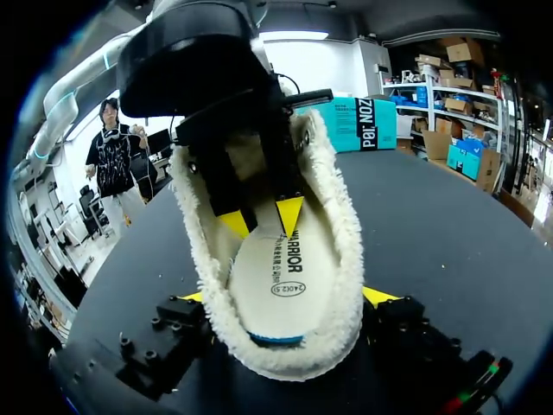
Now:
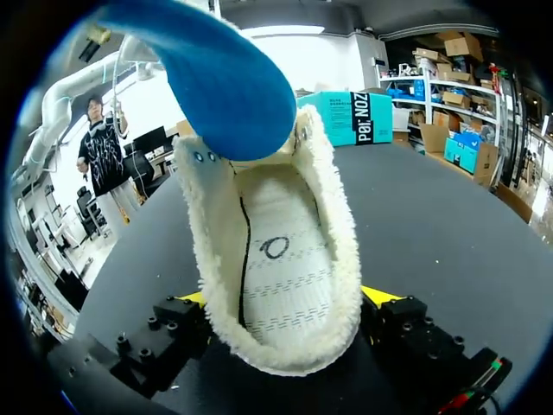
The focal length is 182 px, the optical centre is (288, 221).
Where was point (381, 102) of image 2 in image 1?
[385, 108]
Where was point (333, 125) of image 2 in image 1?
[338, 131]
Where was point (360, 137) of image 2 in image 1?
[365, 144]
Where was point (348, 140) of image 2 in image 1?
[353, 146]
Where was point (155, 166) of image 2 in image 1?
[159, 168]
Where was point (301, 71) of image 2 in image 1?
[307, 77]
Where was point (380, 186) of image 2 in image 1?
[385, 191]
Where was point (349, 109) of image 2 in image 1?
[354, 115]
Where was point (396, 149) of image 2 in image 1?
[399, 155]
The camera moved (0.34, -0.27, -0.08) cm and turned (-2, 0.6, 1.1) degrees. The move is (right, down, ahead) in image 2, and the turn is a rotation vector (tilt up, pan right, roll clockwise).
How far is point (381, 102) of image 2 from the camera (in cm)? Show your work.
In image 1: (385, 108)
Lens distortion: too large to triangulate
Estimated depth ≈ 36.5 cm
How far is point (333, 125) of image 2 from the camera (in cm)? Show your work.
In image 1: (338, 131)
Lens distortion: too large to triangulate
Estimated depth ≈ 38.8 cm
